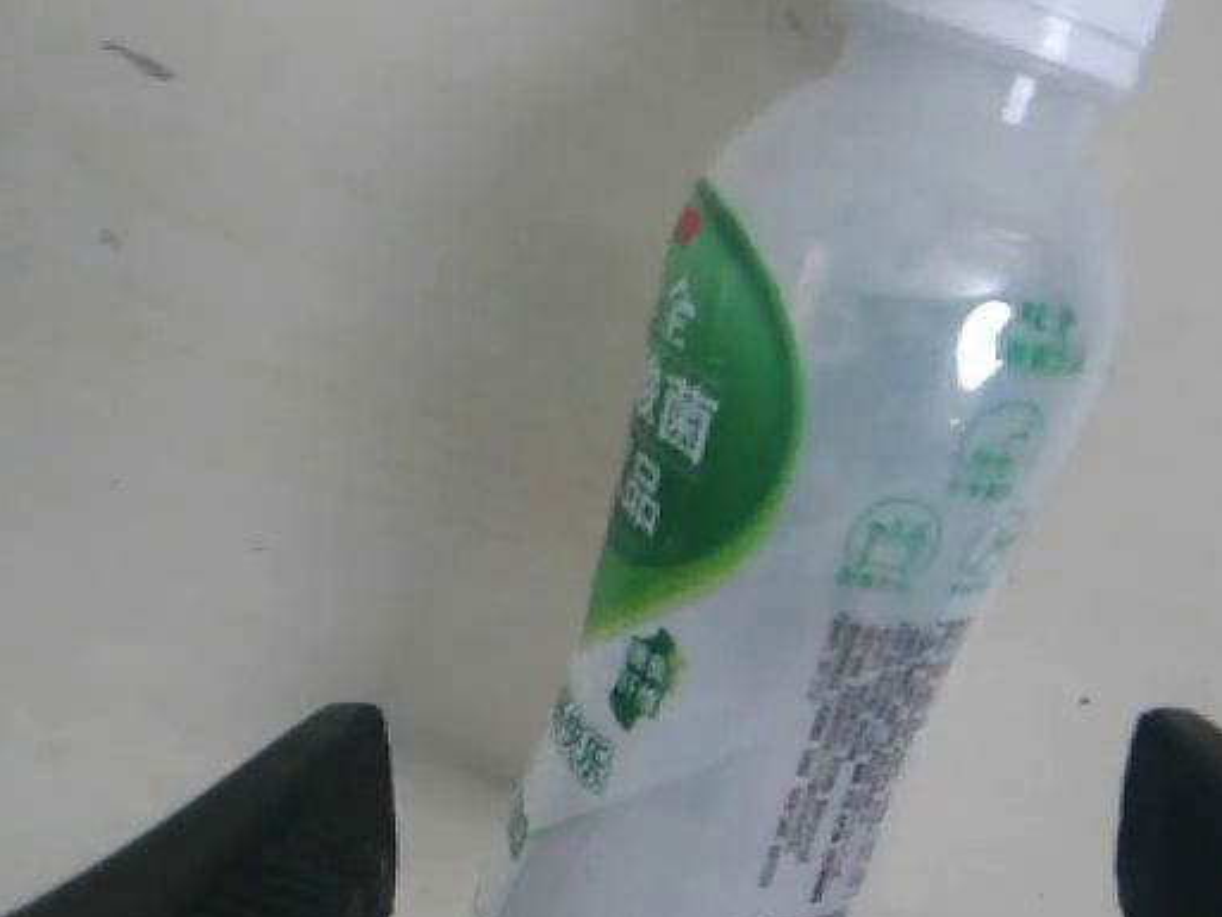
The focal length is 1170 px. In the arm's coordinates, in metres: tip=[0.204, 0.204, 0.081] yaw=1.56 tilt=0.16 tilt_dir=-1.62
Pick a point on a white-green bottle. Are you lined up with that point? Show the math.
White-green bottle: at (880, 537)
Where the gripper would land: (803, 638)
Gap right in the picture ≈ 0.009 m
Gap up in the picture ≈ 0.015 m
Picture right, in the arm's axes = (cos(yaw), sin(yaw)) = (cos(1.56), sin(1.56)) = (0.011, 1.000)
Picture up, in the arm's axes = (-sin(yaw), cos(yaw)) = (-1.000, 0.011)
Move = gap right × picture right + gap up × picture up = 0.009 × (0.011, 1.000) + 0.015 × (-1.000, 0.011) = (-0.015, 0.009) m
New position = tip + move = (0.204, 0.204) + (-0.015, 0.009) = (0.189, 0.213) m
Length of the move = √((-0.015)² + 0.009²) = 0.017 m
Lined up (within 0.02 m)? 0.017 < 0.02, so yes
